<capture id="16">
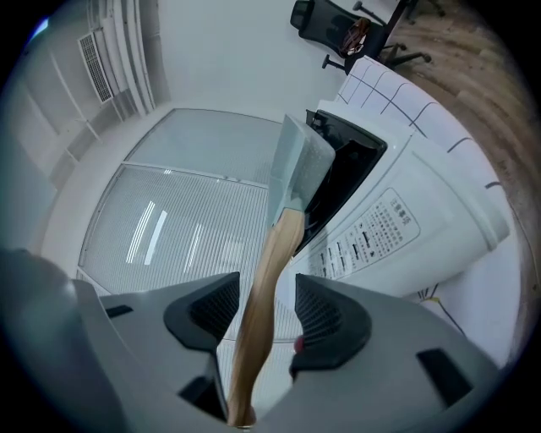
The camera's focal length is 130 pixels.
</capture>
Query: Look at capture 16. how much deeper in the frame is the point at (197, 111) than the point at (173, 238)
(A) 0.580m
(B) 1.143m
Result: A
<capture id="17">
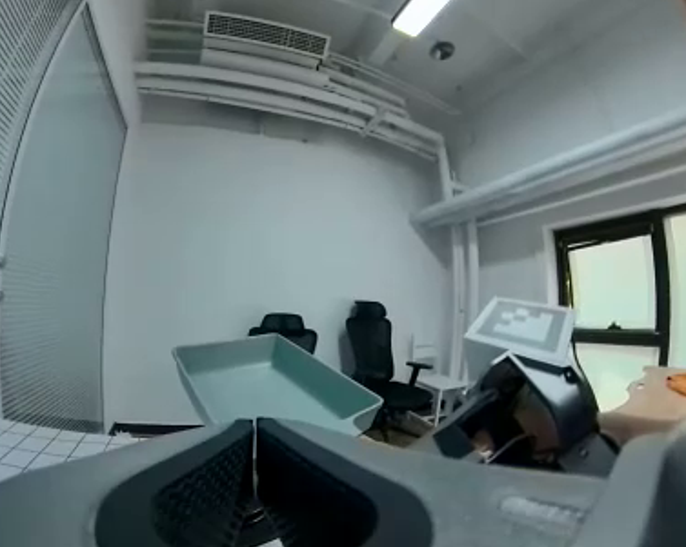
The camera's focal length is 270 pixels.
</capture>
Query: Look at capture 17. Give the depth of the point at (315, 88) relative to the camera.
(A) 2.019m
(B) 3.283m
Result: A
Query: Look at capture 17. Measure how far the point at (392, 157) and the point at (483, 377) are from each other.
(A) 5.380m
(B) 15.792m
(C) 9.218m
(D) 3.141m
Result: D
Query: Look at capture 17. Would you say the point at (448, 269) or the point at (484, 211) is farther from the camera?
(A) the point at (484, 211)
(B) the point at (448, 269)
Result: B
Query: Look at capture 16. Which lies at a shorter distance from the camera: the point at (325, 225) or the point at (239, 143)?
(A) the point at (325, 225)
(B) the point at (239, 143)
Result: A
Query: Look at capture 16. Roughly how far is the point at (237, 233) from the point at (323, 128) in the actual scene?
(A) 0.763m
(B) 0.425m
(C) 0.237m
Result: A
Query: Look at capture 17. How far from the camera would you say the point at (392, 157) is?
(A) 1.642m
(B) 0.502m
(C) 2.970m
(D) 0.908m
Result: C
